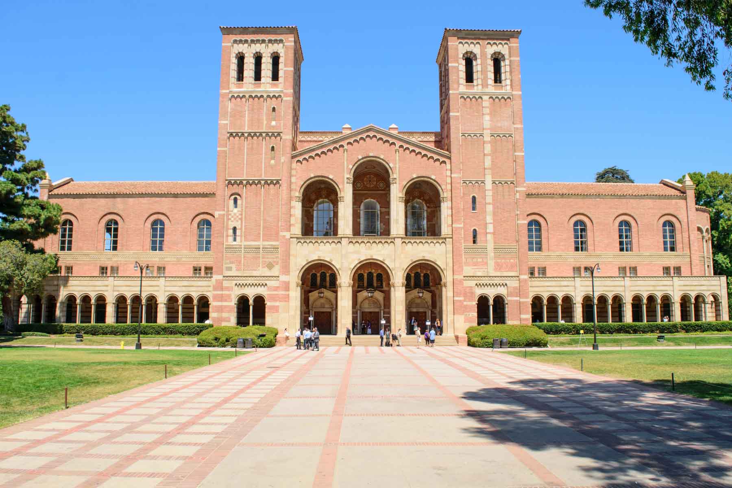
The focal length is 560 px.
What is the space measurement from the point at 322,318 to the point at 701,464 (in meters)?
41.4

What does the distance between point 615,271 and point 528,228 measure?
9172 mm

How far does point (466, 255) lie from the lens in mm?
46094

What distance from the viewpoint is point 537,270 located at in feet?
176

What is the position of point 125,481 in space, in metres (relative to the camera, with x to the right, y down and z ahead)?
(-3.68, 3.63, 8.55)

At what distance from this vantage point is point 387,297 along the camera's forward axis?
49.7 metres

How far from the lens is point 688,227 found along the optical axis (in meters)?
55.2

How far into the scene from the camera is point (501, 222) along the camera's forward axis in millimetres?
46594

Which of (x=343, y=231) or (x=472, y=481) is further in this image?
(x=343, y=231)

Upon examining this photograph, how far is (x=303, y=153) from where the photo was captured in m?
46.8

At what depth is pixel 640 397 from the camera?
653 inches

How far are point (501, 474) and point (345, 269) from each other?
121ft

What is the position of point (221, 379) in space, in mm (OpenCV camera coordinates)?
(-5393, 5045, 20797)

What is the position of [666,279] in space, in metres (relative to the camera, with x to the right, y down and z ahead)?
(27.57, 3.22, 51.25)

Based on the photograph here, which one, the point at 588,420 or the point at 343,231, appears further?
the point at 343,231

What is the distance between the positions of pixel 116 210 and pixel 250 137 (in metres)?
17.0

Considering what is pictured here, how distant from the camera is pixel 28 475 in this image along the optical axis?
28.9 feet

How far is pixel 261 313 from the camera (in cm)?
4897

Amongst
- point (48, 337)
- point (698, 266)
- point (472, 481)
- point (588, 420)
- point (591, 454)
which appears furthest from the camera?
point (698, 266)

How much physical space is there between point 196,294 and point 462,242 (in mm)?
23572

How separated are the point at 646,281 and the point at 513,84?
21.6 m

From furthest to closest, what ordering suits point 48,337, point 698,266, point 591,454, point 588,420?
point 698,266
point 48,337
point 588,420
point 591,454

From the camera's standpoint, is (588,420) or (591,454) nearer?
(591,454)
